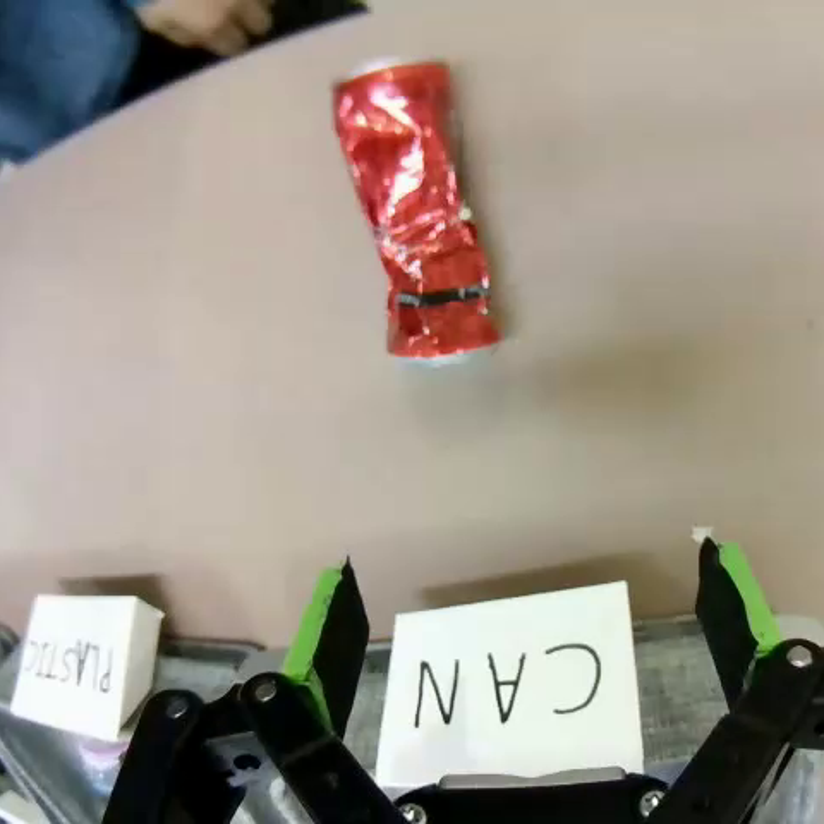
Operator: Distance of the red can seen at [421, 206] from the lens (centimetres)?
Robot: 23.5 cm
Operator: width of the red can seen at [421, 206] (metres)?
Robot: 0.039 m
